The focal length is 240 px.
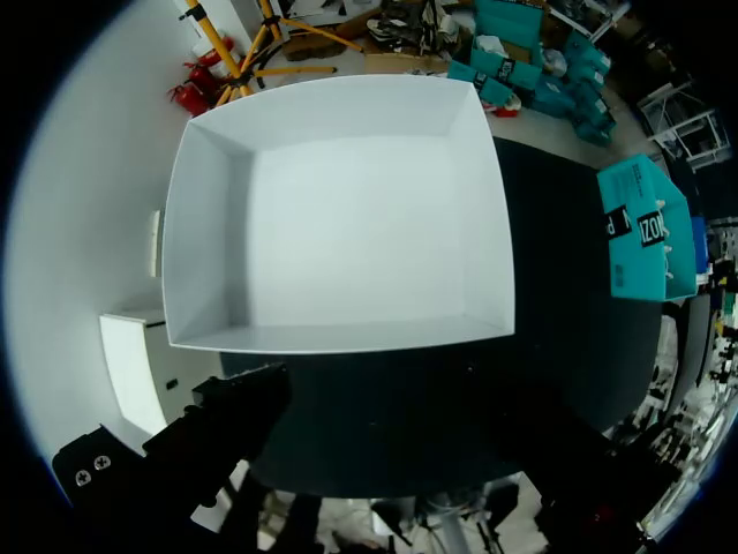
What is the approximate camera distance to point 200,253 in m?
0.277

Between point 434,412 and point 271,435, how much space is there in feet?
0.951

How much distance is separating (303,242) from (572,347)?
0.523m

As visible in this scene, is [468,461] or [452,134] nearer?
[452,134]

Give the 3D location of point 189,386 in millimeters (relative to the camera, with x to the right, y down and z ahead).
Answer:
(-1238, 681, 1164)

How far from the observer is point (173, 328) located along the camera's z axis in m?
0.216

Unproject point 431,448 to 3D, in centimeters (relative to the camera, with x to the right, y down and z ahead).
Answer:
(9.8, 28.9, 34.9)

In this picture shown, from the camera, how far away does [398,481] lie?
35.0 centimetres

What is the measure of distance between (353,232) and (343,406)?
267 mm

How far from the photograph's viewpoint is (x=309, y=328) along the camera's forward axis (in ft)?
1.063

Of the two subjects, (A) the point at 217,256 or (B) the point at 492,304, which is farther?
(A) the point at 217,256

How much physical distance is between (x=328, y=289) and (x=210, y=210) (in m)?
0.222

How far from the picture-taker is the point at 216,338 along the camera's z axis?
251mm

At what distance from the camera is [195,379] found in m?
1.165

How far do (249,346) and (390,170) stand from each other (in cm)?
30.5

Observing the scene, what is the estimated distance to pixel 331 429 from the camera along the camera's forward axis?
34.8 centimetres

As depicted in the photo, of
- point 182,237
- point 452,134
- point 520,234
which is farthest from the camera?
point 520,234

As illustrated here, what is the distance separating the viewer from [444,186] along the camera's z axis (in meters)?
0.343

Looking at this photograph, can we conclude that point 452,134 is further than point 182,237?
Yes

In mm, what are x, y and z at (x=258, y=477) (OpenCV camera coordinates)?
(-247, 409, 349)

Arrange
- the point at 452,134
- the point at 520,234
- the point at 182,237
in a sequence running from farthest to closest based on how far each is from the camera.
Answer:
the point at 520,234 > the point at 452,134 > the point at 182,237

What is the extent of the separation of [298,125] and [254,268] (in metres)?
0.226

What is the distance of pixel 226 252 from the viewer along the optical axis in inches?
13.46
